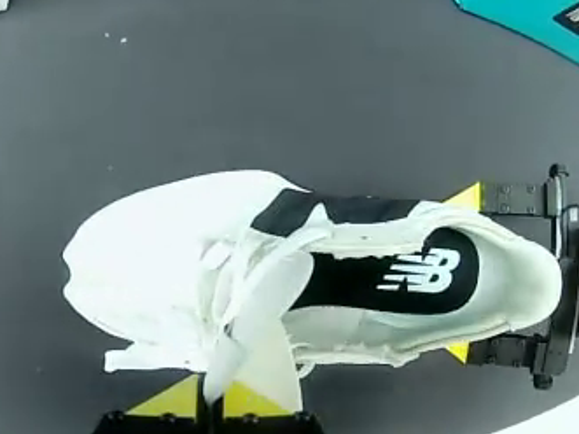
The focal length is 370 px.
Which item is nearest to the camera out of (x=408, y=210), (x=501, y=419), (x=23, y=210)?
(x=408, y=210)

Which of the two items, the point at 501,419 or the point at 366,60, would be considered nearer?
the point at 366,60

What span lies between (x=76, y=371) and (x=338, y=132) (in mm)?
263

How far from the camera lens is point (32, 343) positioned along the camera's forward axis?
216 mm

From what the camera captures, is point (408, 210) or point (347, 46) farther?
point (347, 46)

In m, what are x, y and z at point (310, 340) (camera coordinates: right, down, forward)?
(0.015, 0.076, 0.222)

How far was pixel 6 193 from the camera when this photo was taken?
0.699 feet

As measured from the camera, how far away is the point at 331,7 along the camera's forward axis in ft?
0.855

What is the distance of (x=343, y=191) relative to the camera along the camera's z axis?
0.852 ft

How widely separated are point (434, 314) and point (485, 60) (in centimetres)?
23.5

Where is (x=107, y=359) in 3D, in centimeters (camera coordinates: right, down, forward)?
(-12.3, 10.0, 21.9)

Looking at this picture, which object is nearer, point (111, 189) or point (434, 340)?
point (434, 340)

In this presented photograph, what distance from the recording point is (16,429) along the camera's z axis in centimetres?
20.9

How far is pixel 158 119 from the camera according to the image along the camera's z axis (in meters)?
0.236

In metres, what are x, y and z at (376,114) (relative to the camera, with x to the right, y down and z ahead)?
(0.068, -0.076, 0.265)

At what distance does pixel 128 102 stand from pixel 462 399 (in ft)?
1.228

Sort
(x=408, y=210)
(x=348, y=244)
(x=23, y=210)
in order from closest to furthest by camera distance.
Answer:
1. (x=348, y=244)
2. (x=408, y=210)
3. (x=23, y=210)

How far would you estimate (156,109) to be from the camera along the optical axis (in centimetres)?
23.5

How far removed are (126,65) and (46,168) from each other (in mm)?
96

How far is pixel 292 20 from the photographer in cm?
25.4

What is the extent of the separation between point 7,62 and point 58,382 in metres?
0.263

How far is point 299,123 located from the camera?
0.254 m

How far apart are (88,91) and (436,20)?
0.973 feet
